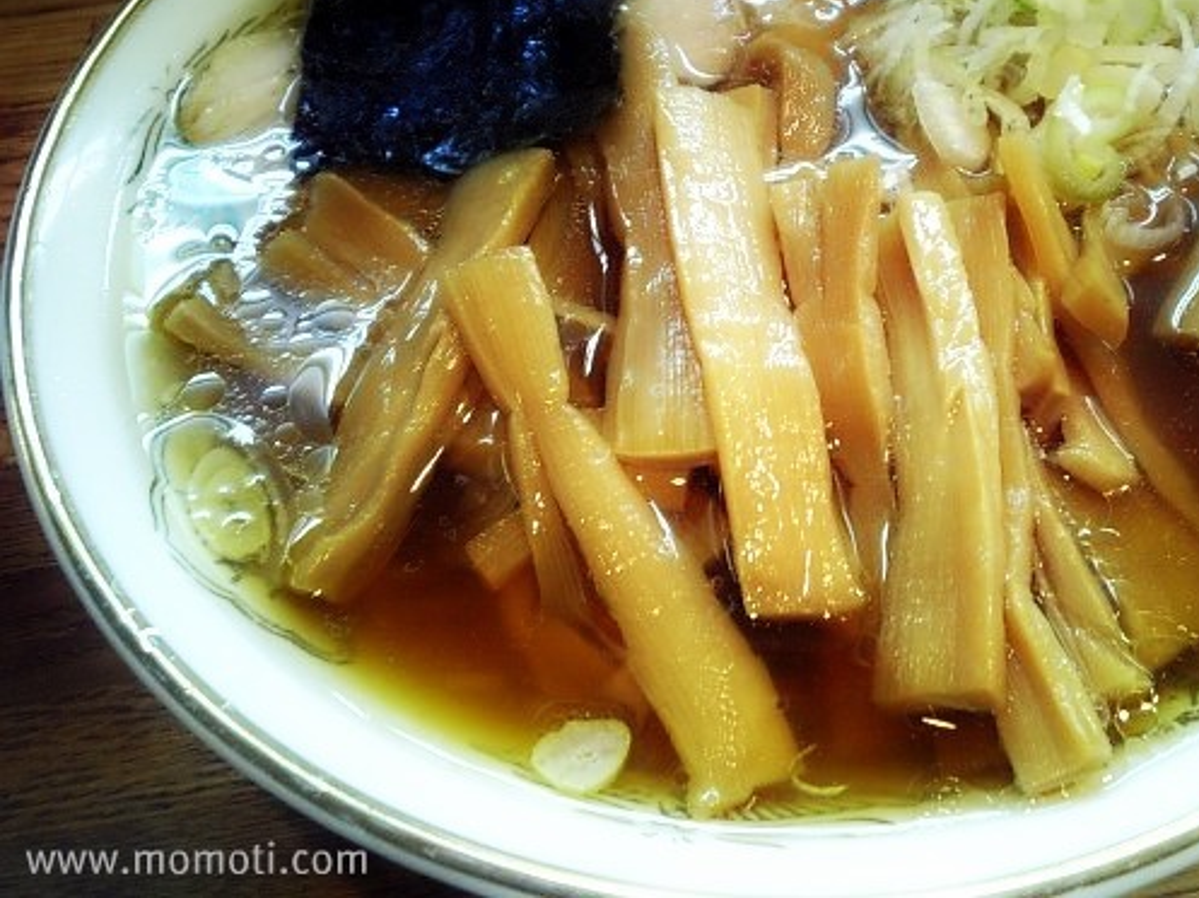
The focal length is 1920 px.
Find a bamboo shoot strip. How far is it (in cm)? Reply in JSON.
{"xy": [1033, 648], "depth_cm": 24.2}
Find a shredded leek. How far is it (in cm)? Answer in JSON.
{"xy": [1060, 3], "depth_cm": 31.5}
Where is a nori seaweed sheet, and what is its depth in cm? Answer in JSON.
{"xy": [459, 42], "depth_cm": 30.8}
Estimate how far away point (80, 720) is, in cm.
26.1
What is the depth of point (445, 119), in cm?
29.8
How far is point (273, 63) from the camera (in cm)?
31.1
